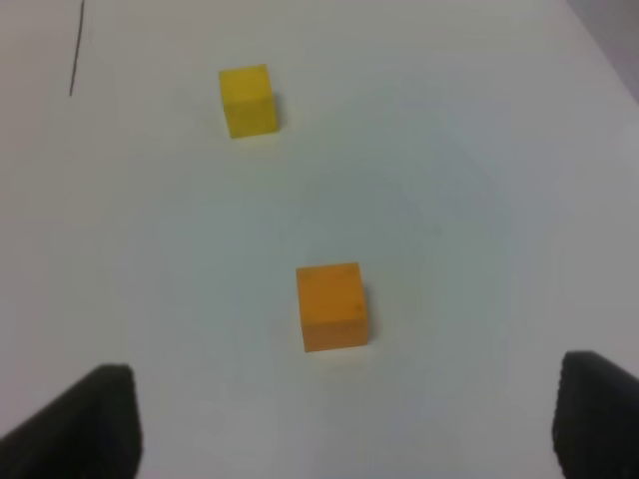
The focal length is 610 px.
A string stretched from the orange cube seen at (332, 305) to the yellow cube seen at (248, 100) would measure 8 in.
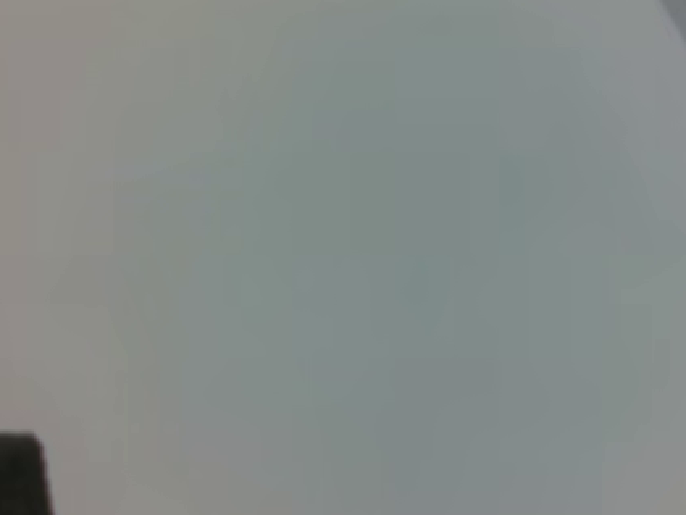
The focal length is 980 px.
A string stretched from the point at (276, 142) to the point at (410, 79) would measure 4 in.
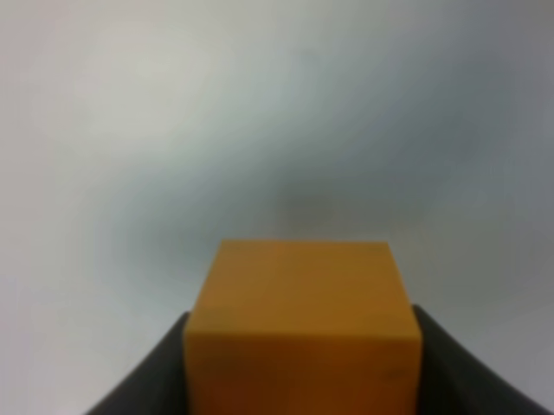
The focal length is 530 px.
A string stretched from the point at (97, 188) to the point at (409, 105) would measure 3 in.
